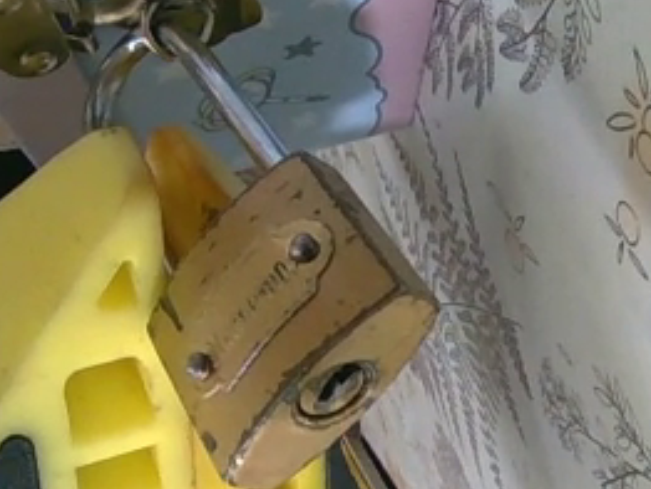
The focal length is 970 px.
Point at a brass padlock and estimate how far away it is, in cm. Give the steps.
Pixel: (296, 309)
Edges: (201, 237), (362, 414)
Apparent size = sqrt((362 - 201)^2 + (414 - 237)^2) = 239 px
True size: about 2.7 cm
Distance = focal length * true size / apparent size = 970 * 2.7 / 239 = 11.0 cm
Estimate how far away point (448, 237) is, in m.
0.22
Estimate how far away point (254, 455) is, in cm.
10.3
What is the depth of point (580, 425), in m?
0.16
